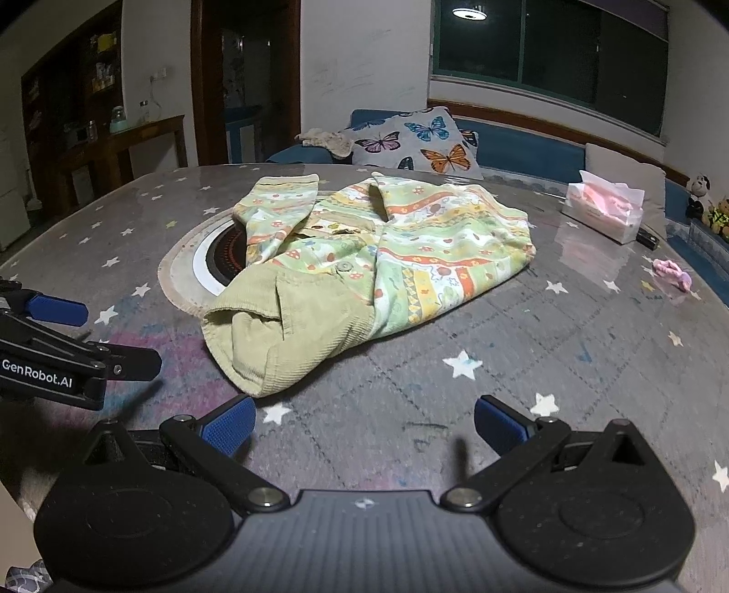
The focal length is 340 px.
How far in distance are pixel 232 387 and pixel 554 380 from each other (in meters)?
0.201

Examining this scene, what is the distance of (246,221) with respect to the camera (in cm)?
35.8

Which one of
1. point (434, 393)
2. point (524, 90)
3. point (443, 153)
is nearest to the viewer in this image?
point (434, 393)

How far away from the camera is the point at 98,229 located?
1.322ft

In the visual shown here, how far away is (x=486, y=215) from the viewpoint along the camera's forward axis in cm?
35.6

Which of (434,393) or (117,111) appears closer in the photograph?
(434,393)

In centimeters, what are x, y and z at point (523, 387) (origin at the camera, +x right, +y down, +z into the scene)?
(9.9, 4.4, 19.1)

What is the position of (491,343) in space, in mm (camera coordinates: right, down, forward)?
(88, 19, 222)

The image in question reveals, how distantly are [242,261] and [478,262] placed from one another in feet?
0.724

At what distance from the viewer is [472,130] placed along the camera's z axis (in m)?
1.591

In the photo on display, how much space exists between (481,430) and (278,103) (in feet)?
13.226

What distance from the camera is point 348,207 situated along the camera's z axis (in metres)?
0.429

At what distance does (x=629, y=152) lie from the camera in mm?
1744

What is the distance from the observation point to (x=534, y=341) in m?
0.224

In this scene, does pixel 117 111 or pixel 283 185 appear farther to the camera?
pixel 117 111

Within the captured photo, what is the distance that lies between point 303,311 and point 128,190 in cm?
65.0

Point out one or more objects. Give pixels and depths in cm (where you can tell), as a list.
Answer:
- olive ribbed hem (334, 315)
- small pink cloth scrap (672, 272)
- butterfly cushion (419, 144): 145.1 cm
- pink tissue pack (606, 210): 39.9 cm

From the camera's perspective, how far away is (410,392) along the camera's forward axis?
18.9cm
